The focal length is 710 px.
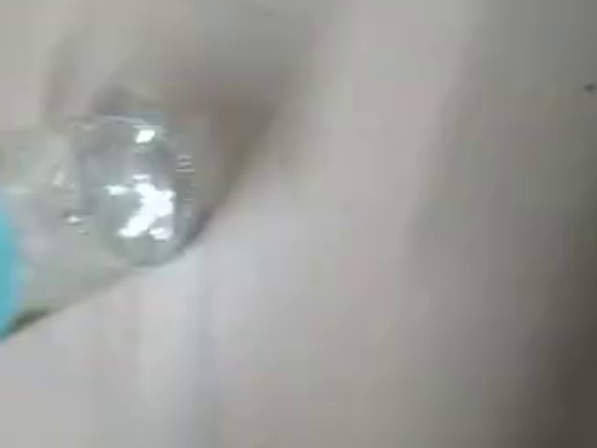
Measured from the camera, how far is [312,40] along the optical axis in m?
0.318

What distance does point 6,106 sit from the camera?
0.351 meters

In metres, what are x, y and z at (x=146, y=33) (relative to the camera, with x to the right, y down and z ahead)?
(-0.072, -0.089, 0.331)

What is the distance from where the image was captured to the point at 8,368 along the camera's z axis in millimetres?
381

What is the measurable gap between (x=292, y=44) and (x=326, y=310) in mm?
124

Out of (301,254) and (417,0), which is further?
(301,254)

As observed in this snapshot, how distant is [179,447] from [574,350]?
0.201 metres

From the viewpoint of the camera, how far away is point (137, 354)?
1.192ft

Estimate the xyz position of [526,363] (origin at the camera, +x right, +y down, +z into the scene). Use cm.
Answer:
(10.2, 6.3, 32.7)

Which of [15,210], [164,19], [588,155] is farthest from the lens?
[164,19]

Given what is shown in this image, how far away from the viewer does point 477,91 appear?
30.9cm

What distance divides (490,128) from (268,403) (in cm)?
16.8

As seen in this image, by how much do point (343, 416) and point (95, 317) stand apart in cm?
13.8

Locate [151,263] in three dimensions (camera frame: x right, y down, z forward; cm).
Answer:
(-7.4, 2.0, 34.8)

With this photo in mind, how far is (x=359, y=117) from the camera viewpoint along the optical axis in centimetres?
32.0

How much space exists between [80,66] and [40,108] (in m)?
0.031

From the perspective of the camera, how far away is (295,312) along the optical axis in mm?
343

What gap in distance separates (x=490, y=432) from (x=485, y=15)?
0.611 feet

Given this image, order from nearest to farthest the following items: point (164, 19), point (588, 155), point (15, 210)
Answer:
point (15, 210) < point (588, 155) < point (164, 19)

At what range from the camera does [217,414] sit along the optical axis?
361 millimetres

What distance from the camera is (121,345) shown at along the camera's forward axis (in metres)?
0.364

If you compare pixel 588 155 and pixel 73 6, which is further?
pixel 73 6

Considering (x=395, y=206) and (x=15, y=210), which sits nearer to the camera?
(x=15, y=210)
